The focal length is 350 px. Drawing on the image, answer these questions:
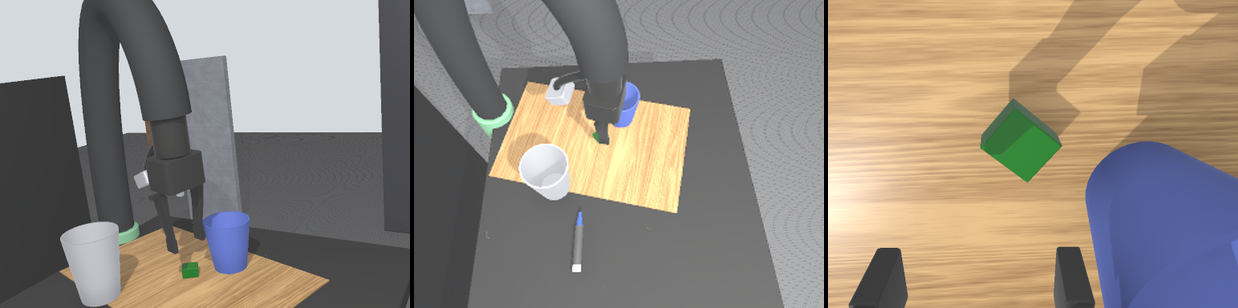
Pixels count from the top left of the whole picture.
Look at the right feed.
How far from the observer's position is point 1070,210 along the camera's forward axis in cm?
18.4

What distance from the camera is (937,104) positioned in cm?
15.4

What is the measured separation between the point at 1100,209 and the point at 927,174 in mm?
83

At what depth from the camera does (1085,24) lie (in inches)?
5.80

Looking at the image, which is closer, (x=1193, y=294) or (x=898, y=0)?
(x=898, y=0)

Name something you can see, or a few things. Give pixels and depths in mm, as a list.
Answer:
- block (1020, 140): 147 mm
- cup (1167, 228): 103 mm

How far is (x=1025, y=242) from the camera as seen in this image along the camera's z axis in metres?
0.189

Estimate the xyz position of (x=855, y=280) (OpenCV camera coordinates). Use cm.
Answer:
(-9.8, 7.0, 18.9)

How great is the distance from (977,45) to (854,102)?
6.1cm

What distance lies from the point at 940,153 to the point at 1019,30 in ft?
0.219

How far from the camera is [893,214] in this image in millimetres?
175

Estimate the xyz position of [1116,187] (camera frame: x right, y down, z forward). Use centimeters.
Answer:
(3.4, 1.3, 14.3)

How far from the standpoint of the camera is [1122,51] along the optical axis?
0.153 m

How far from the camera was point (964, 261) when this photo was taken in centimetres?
19.0

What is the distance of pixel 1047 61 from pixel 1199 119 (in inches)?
3.11

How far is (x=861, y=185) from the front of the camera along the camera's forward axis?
0.166 meters
